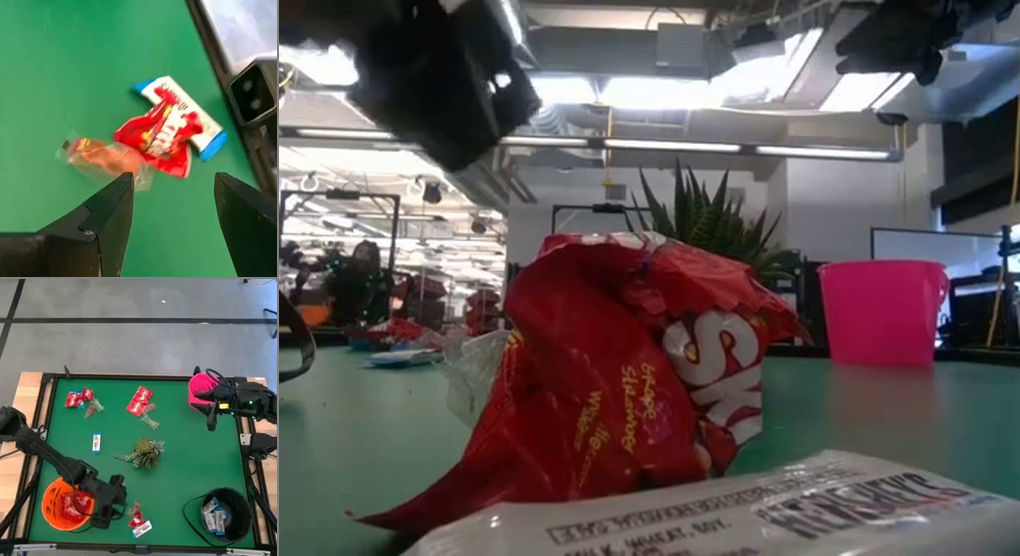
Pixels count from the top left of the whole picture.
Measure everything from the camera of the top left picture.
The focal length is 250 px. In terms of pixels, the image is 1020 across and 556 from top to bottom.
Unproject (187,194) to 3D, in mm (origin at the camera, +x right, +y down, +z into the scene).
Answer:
(39, 45, 197)

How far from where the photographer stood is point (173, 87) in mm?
219

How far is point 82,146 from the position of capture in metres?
0.177

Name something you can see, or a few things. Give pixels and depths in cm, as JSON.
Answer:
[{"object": "white-and-blue packet", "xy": [209, 127], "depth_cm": 21.2}, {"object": "red packet", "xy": [159, 138], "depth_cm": 17.1}]

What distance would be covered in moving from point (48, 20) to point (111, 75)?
80mm

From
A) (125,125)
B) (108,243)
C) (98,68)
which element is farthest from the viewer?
(98,68)

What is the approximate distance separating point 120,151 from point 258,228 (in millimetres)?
128

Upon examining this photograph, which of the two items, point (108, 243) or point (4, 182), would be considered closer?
point (108, 243)

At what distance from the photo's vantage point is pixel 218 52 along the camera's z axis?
0.264 metres

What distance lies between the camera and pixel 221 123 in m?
0.231

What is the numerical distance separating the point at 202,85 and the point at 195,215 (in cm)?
12.3

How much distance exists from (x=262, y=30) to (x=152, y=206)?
67.60 inches

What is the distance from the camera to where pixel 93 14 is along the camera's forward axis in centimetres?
24.5

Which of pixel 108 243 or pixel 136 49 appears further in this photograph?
pixel 136 49

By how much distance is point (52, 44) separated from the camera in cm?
22.1

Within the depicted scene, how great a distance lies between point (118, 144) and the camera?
192 millimetres

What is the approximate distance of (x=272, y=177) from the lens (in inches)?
8.59

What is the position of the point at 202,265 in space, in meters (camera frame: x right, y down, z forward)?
(0.047, 0.093, 0.180)
